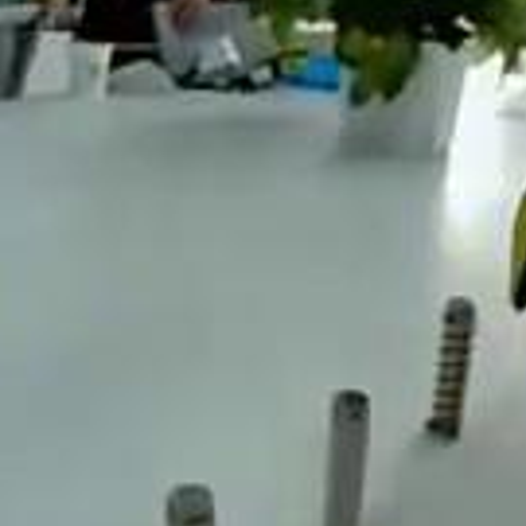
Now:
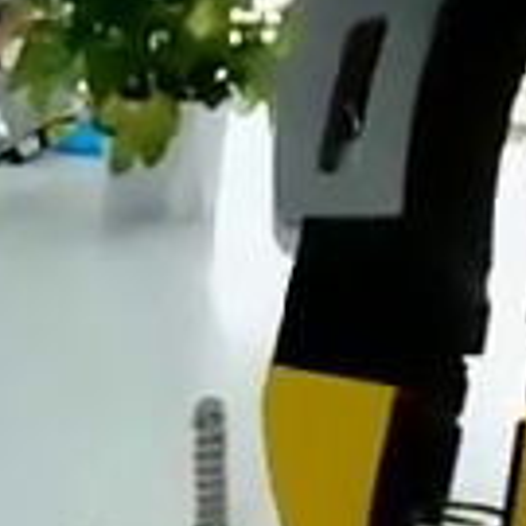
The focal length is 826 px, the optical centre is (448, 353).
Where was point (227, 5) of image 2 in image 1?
out of view
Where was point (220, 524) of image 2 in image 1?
[454, 418]
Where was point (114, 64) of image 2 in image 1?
out of view
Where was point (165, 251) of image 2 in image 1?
[399, 180]
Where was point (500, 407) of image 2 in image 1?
out of view
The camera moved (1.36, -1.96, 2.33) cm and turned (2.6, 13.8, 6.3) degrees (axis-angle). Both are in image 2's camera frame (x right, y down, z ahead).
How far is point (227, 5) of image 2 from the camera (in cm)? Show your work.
In image 1: out of view, so can't triangulate
Depth ≈ 74.4 cm
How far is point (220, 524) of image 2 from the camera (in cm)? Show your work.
In image 1: (454, 418)
Lens distortion: too large to triangulate
Depth ≈ 30.9 cm
